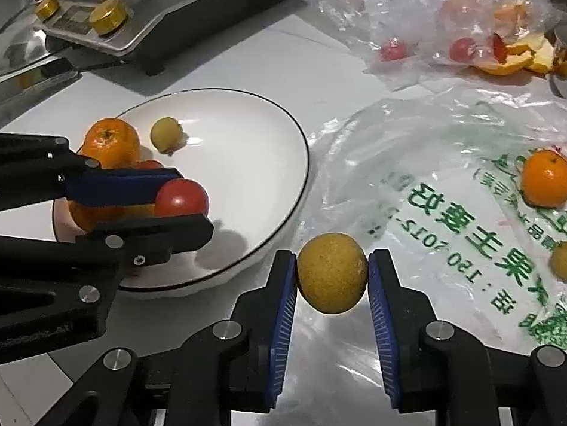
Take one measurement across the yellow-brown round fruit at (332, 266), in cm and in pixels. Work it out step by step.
True size ~ 2.7 cm
Opposite edges: (332, 233), (332, 315)
Size in the image = 315 - 233 = 82 px
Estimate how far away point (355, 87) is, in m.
0.344
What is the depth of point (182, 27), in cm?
35.5
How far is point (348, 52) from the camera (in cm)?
39.9
